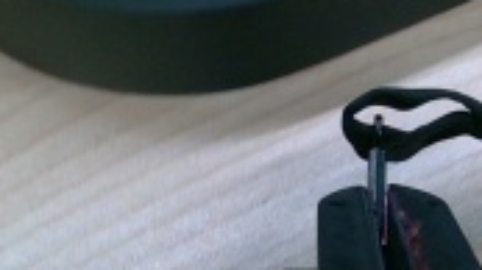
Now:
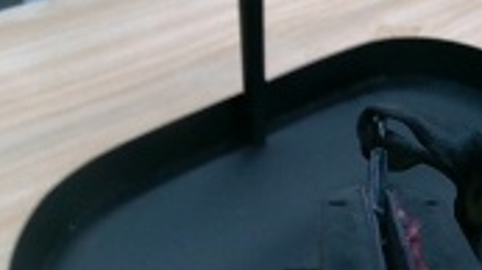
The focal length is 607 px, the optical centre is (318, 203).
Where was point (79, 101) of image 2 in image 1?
out of view
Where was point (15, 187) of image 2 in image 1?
out of view
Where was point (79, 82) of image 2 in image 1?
out of view
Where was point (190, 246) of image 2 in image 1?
out of view
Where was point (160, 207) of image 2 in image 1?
out of view
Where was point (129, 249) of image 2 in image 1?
out of view
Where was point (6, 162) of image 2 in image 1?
out of view
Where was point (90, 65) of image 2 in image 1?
out of view
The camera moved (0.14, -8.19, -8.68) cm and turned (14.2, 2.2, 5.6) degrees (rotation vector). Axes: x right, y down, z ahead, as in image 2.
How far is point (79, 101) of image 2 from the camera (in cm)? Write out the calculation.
Match in image 1: out of view, so can't triangulate
Estimated depth: about 36.4 cm
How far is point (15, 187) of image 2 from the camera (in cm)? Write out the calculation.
Match in image 1: out of view, so can't triangulate
Estimated depth: about 31.9 cm
